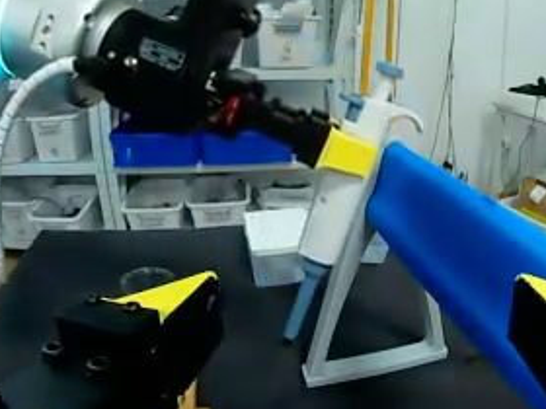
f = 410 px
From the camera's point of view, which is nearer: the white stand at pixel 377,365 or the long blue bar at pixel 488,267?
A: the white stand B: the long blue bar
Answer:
B
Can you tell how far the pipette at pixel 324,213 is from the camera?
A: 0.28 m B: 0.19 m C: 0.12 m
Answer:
A
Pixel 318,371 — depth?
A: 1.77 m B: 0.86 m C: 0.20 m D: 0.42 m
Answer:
D
